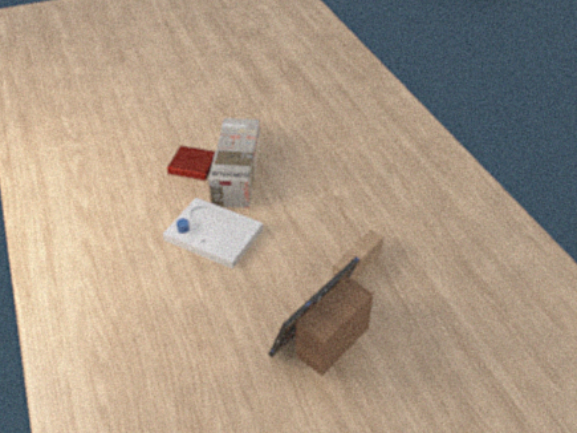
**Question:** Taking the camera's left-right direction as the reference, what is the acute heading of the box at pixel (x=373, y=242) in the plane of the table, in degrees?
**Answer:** 51

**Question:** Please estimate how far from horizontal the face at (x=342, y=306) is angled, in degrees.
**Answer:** 0

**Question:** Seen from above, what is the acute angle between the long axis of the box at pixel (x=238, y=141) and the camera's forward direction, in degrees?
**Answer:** 4

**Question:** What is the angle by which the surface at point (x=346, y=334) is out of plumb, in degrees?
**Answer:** 0

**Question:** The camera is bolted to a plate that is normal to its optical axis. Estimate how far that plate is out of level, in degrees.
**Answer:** 46

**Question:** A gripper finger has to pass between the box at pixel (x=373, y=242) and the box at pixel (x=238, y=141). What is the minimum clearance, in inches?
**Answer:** 8.1

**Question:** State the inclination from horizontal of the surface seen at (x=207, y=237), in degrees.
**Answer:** 1

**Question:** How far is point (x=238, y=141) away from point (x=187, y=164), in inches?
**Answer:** 4.1

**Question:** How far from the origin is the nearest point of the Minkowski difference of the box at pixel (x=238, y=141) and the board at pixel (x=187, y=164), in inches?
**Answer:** 0.3

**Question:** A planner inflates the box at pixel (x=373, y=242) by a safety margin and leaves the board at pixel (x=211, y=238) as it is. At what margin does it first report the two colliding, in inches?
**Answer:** 5.8

